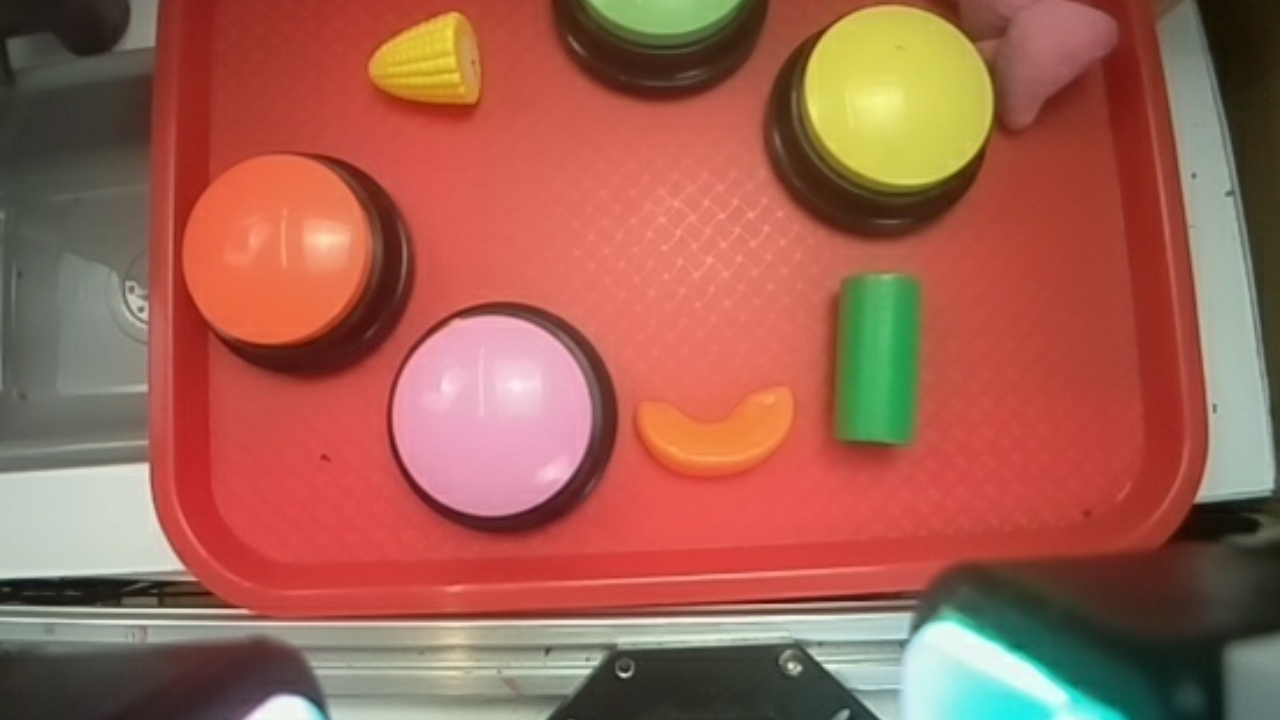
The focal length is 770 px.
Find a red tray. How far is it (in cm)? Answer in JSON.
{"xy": [1134, 310], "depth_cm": 29.7}
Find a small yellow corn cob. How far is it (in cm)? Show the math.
Pixel: (430, 59)
Edges: (370, 59), (479, 59)
Apparent size = 479 − 370 = 109 px
True size ≈ 4.2 cm
Depth = focal length × true size ÷ apparent size = 770 × 4.2 ÷ 109 = 29.7 cm
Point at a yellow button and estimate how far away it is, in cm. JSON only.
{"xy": [893, 103], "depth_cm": 26.7}
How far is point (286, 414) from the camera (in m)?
0.297
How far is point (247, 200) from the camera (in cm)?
26.8
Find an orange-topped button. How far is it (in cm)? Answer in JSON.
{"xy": [279, 252], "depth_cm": 26.7}
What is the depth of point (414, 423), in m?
0.266
